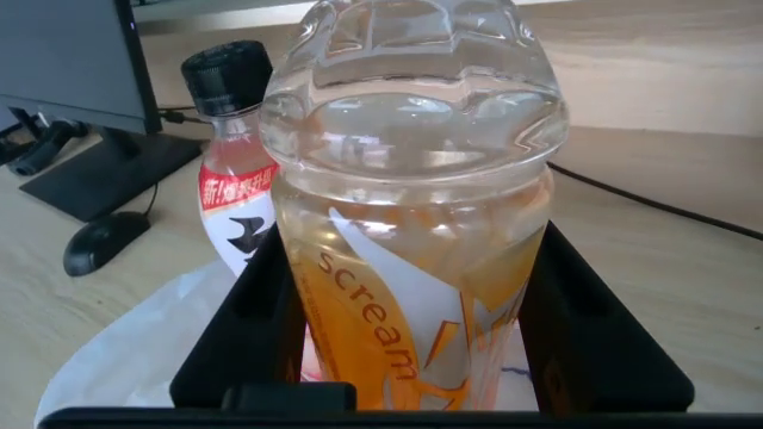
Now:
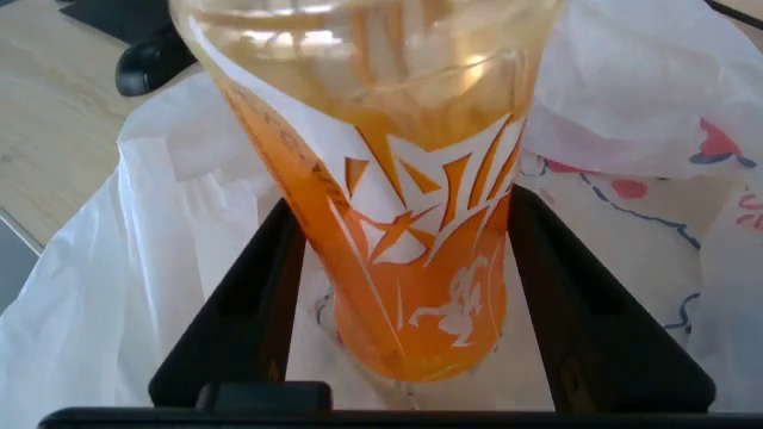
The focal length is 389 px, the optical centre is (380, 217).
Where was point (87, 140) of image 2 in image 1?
[30, 327]
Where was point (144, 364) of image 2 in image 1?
out of view
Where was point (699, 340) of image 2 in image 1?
out of view
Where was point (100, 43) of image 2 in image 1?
[54, 220]
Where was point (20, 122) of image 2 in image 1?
out of view
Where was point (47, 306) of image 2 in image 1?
out of view
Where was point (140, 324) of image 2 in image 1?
out of view
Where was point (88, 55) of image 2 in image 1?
[42, 234]
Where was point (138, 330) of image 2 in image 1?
out of view
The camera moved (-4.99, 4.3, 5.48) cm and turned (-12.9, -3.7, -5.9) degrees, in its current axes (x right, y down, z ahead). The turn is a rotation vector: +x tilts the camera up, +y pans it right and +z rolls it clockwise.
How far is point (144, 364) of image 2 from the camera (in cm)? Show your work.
Same point in image 1: out of view, so can't triangulate
Depth by eye ≈ 16.3 cm
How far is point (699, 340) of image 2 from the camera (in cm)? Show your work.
Same point in image 1: out of view, so can't triangulate
Depth by eye ≈ 13.9 cm
